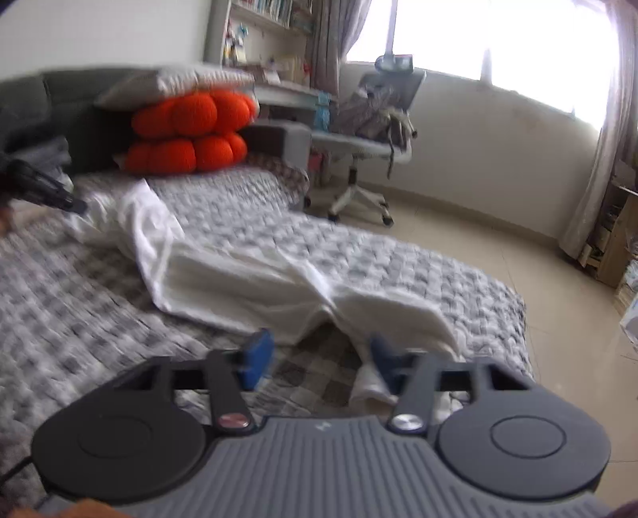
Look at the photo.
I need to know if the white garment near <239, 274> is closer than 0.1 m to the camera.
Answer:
No
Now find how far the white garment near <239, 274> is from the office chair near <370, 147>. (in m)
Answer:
Approximately 1.37 m
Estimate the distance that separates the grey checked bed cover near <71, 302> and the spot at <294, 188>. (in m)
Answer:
Approximately 0.70 m
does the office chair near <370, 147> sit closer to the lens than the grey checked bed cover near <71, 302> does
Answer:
No
